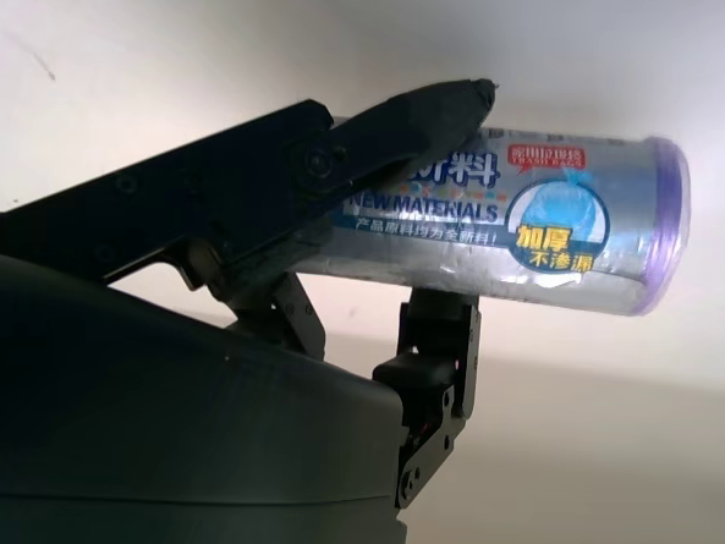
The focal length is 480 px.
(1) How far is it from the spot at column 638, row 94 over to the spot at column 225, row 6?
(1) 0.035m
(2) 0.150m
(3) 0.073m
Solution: 2
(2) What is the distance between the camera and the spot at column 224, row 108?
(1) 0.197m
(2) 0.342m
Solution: 1
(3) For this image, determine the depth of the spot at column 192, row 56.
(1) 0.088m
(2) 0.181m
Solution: 2
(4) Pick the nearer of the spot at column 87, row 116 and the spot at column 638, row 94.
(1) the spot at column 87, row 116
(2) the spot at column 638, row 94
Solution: 2
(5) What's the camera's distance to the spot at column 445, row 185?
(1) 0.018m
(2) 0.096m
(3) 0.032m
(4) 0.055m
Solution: 2
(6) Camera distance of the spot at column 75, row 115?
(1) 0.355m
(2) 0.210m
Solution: 2
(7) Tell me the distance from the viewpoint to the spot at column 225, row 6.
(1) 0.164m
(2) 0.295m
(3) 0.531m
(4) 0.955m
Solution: 1
